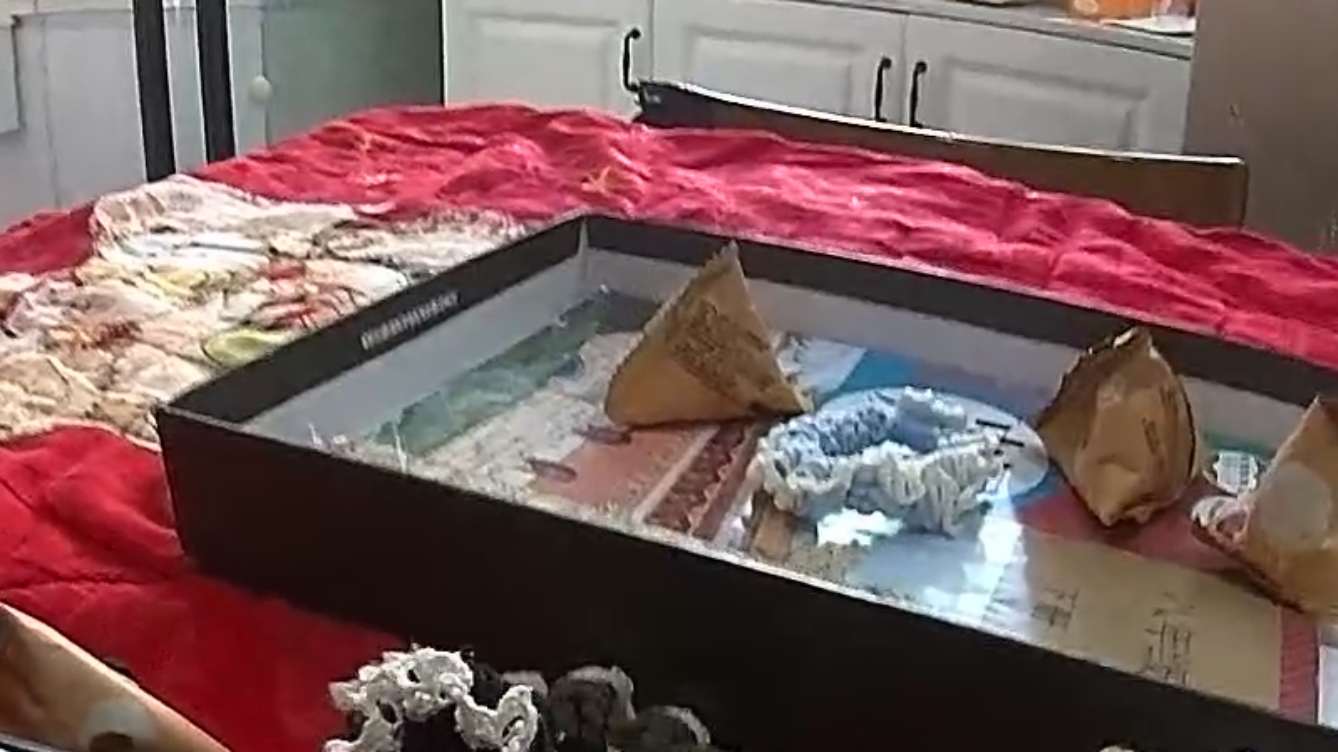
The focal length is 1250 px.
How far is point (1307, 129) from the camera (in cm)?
114.9
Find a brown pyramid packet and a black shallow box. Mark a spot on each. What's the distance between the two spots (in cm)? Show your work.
Brown pyramid packet: at (709, 355), depth ≈ 35.2 cm
Black shallow box: at (866, 695), depth ≈ 21.9 cm
Difference across the image ≈ 8.2 cm
Depth difference = 35.2 - 21.9 = 13.3 cm
Straight-line distance = √(difference across the image² + depth difference²) = √(8.2² + 13.3²) = 15.6 cm
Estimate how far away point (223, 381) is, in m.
0.311
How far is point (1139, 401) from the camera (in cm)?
30.1
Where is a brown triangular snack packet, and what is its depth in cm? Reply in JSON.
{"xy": [1303, 530], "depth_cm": 26.3}
